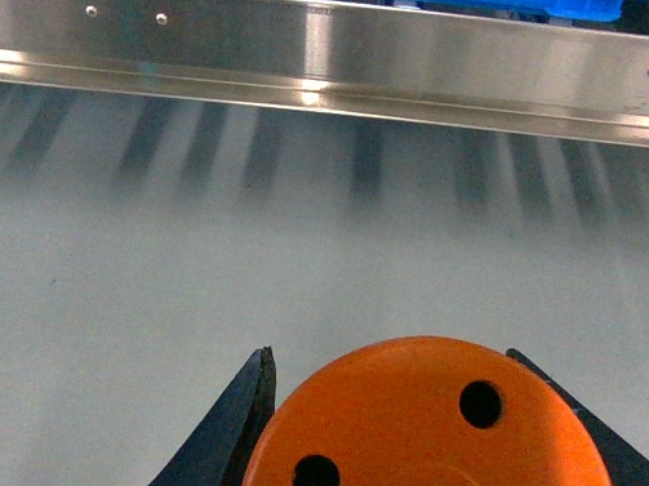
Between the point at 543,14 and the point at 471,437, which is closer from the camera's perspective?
the point at 471,437

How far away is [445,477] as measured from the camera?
6.1 cm

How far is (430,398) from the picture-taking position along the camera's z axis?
0.216 feet

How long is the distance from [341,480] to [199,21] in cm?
45.8

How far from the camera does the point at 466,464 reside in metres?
0.061

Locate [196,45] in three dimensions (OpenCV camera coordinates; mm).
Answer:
(-113, -174, 465)

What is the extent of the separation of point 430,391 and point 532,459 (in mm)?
15

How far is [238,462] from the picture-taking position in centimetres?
6.8

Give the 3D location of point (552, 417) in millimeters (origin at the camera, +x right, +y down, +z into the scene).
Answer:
(29, 23, 66)

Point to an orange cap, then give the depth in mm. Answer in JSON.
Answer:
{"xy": [423, 462], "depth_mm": 62}

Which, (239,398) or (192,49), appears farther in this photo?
(192,49)

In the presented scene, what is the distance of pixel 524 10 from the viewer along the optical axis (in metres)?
0.492

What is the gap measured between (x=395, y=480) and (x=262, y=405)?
0.082ft

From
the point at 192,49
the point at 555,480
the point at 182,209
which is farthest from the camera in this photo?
the point at 182,209

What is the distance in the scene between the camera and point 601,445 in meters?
0.070

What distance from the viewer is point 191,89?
0.496 metres

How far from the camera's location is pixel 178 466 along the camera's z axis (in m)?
0.067
